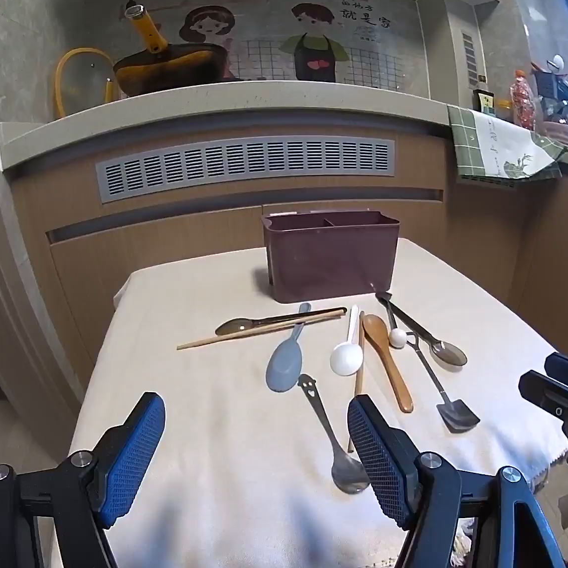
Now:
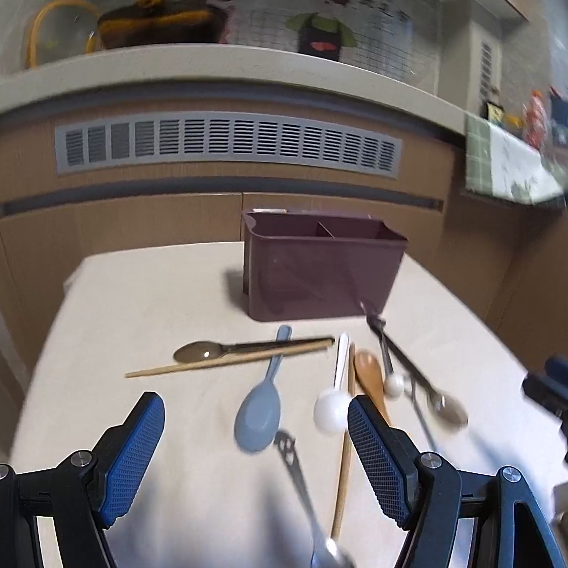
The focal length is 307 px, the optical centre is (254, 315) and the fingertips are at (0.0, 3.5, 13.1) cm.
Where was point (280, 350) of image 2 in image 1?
[301, 319]
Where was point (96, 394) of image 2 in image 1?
[153, 364]
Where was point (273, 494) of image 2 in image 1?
[299, 418]
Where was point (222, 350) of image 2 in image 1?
[254, 324]
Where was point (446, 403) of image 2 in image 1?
[445, 347]
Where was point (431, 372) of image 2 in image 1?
[433, 328]
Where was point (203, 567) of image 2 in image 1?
[242, 476]
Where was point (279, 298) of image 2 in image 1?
[299, 285]
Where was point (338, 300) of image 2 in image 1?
[350, 282]
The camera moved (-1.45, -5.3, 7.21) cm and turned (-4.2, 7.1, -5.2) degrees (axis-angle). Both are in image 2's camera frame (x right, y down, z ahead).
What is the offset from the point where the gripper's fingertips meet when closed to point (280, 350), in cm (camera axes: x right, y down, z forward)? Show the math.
Same point in image 1: (301, 319)
Lens distortion: small
With the camera's turn undone = (301, 319) rotated by (4.2, -7.1, 5.2) degrees = (263, 299)
Parallax in y = 299 - 350 = -51 px
Pixels from centre = 299 - 315 = -16 px
Depth = (focal length * move down - pixels from centre * move ahead) / parallax = (307 * (-5.3) - (-16) * 7.21) / (-51) = (-1627.1 - (-115.36)) / (-51) = -1511.74 / (-51) = 29.6 cm
Right of the camera = (x - centre x) * depth / focal length = (280 - 254) * 29.6 / 307 = 2.5 cm
Down from the camera = (y - centre y) * depth / focal length = (350 - 315) * 29.6 / 307 = 3.4 cm
Offset = (right, down, depth) - fingertips = (2.5, 3.4, 29.6) - (0.0, 3.5, 13.1) = (2.5, -0.1, 16.5) cm
Is that point where the fingertips would close? no
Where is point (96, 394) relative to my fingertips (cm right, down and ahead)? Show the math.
Same point in image 1: (153, 364)
Lens distortion: too large to triangulate
Estimated depth ~ 24.5 cm
Right of the camera ~ -14.3 cm
Down from the camera ~ 7.2 cm
Offset = (right, down, depth) - fingertips = (-14.3, 7.2, 24.5) - (0.0, 3.5, 13.1) = (-14.3, 3.7, 11.4) cm
Is that point where the fingertips would close? no
